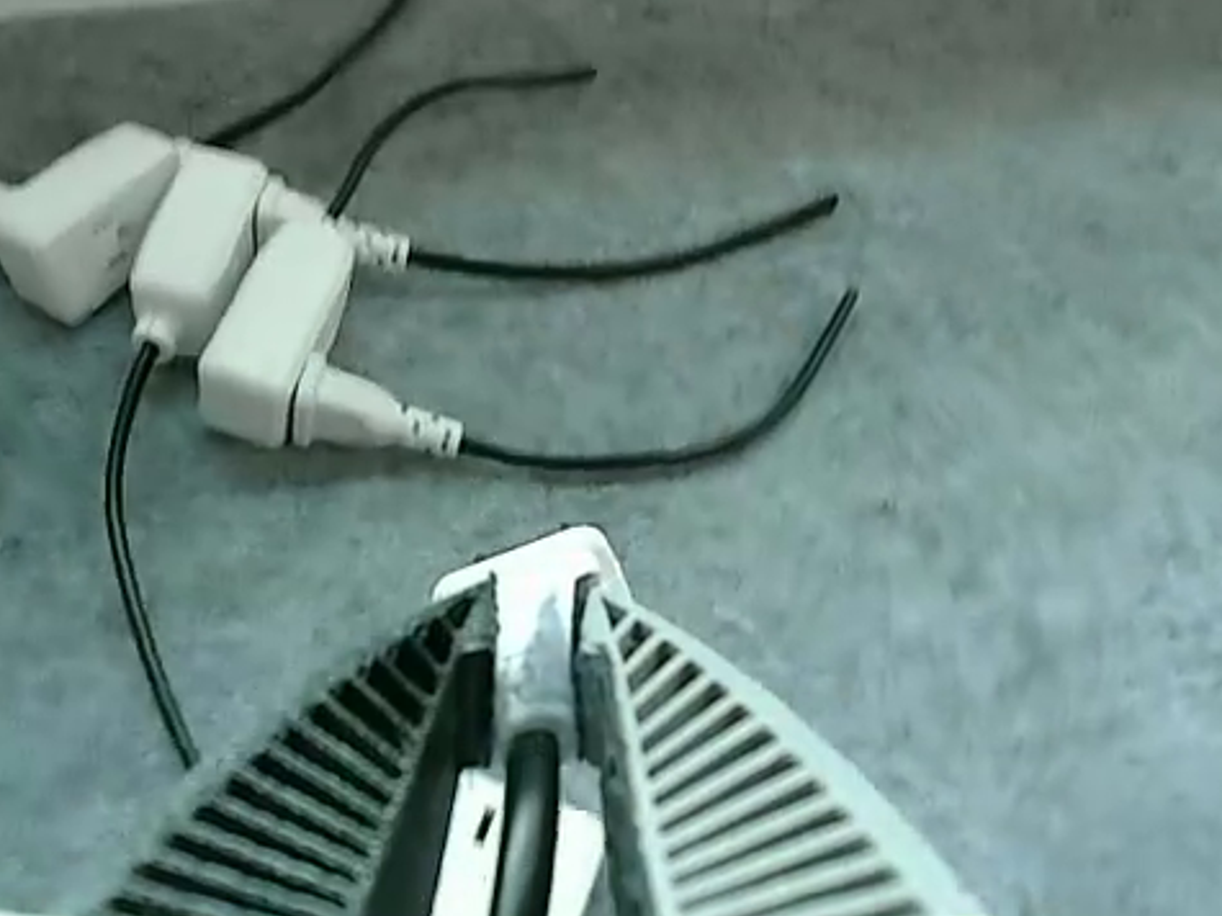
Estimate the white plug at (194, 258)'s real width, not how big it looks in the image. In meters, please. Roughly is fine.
approx. 0.02 meters

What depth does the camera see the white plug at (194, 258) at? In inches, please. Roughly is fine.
approx. 11 inches

